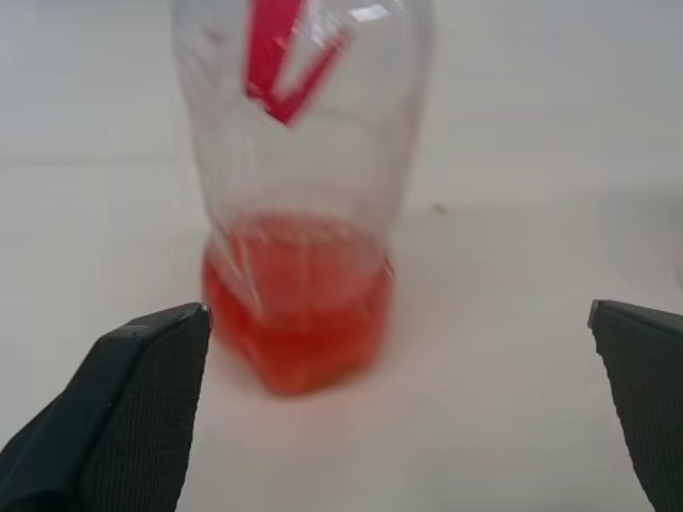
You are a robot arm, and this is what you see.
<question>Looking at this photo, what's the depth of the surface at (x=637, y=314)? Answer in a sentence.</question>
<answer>That's 0.088 meters.</answer>
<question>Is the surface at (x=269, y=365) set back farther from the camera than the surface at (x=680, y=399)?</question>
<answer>Yes</answer>
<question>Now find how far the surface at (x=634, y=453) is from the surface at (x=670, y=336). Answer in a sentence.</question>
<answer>I'd say 0.022 meters.</answer>
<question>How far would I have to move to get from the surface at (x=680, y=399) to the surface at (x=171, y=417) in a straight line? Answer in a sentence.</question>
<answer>My estimate is 0.071 meters.</answer>
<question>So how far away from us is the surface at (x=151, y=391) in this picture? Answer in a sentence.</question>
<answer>The depth is 0.074 meters.</answer>
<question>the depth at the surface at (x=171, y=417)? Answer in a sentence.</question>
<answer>It's 0.081 meters away.</answer>
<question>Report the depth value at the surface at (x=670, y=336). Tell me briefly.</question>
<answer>Looks like 0.078 meters.</answer>
